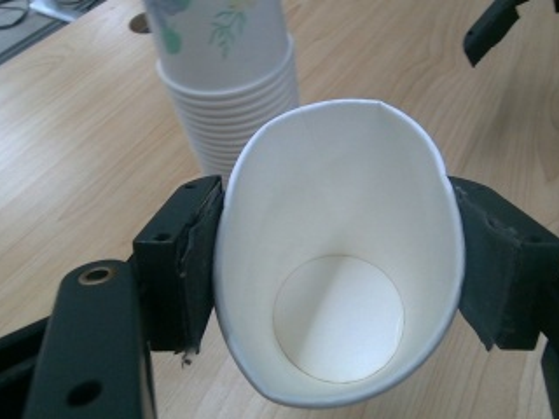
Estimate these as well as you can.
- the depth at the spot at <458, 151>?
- Depth: 27.6 cm.
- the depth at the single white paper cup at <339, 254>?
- Depth: 15.1 cm.
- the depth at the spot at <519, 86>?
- Depth: 31.1 cm.
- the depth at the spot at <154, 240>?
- Depth: 7.7 cm.
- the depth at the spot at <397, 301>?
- Depth: 12.9 cm.
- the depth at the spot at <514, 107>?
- Depth: 29.7 cm.
